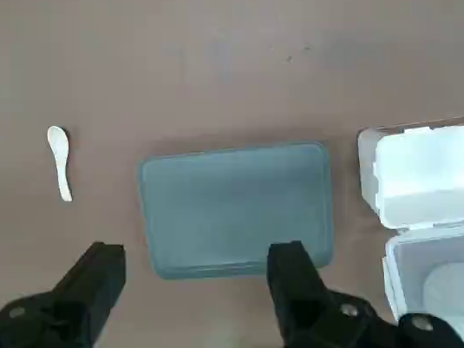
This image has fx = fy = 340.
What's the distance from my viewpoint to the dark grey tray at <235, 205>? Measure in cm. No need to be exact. about 63 cm
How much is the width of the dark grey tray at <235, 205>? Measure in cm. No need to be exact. about 25 cm
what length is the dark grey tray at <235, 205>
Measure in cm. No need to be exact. about 36 cm
